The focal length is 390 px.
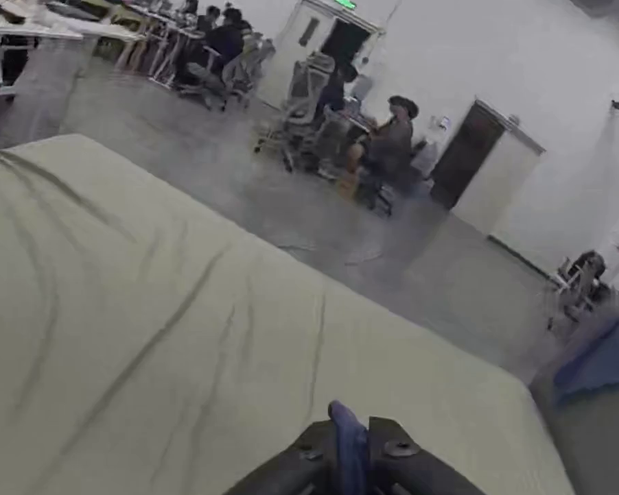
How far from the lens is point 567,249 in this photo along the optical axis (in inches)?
277.77

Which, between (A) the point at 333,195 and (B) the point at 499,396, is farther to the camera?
(A) the point at 333,195

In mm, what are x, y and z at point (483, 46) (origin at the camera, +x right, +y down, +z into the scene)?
(3018, -3617, 5886)

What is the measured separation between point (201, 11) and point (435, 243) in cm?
581.9

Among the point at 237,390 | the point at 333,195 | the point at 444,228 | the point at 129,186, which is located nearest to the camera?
the point at 237,390

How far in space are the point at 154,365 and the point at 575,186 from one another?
822.8 centimetres

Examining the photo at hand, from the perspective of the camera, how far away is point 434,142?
6678mm

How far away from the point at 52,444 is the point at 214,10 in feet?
21.561

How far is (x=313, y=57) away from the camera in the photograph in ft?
11.836

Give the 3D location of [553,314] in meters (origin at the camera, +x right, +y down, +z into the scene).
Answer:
(3.583, 0.994, 4.961)

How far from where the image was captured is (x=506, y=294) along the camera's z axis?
461.3cm

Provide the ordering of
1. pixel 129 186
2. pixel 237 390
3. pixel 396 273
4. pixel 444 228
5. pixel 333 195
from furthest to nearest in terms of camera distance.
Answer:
pixel 444 228 > pixel 333 195 > pixel 396 273 > pixel 129 186 > pixel 237 390

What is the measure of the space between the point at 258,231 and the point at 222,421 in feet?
6.491

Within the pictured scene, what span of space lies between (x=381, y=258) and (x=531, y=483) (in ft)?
8.454

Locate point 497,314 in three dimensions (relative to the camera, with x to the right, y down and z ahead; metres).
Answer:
(2.008, 0.721, 3.817)

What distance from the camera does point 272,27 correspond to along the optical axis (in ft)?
20.509

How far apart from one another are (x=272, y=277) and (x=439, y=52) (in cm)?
650.9

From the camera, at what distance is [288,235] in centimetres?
276.3

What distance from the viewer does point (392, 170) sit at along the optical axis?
4.281 m

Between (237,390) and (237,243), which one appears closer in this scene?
(237,390)

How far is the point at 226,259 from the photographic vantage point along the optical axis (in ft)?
3.553

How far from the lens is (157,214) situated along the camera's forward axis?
3.559 feet

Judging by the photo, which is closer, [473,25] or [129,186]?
[129,186]
